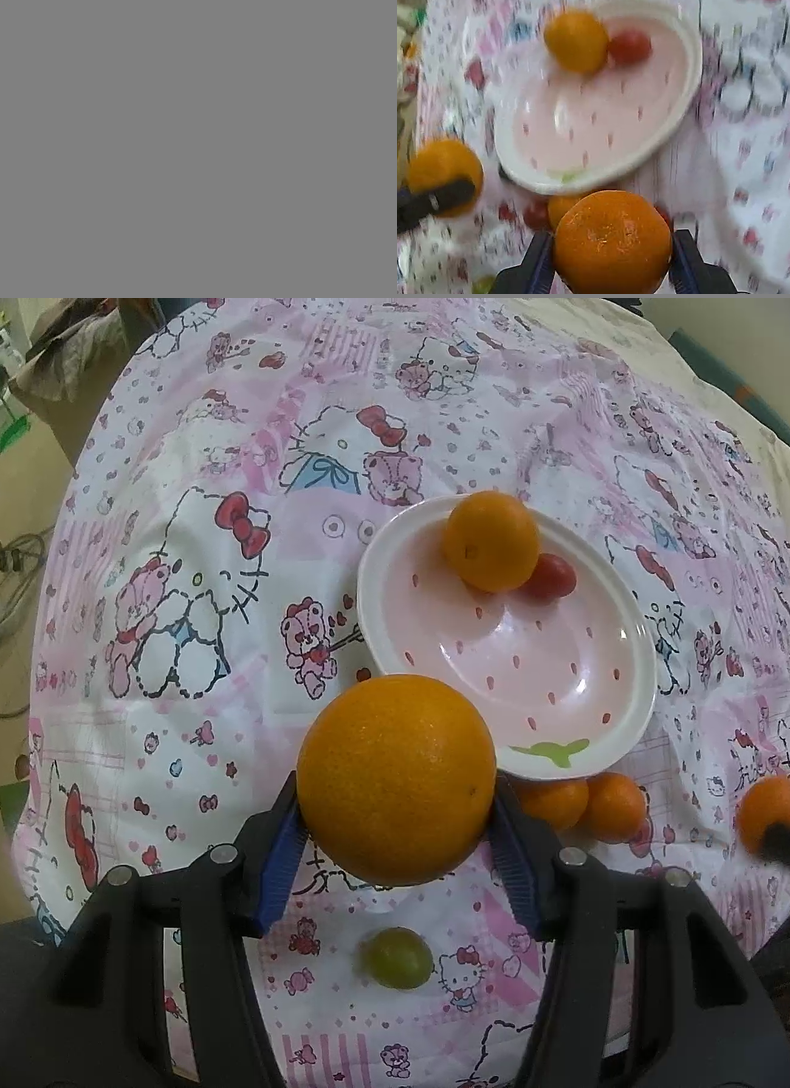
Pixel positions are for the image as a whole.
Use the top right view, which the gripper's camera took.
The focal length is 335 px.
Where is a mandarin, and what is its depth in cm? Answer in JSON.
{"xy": [612, 247], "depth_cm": 10.1}
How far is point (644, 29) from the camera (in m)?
0.285
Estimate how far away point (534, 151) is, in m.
0.289
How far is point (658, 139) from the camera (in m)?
0.213
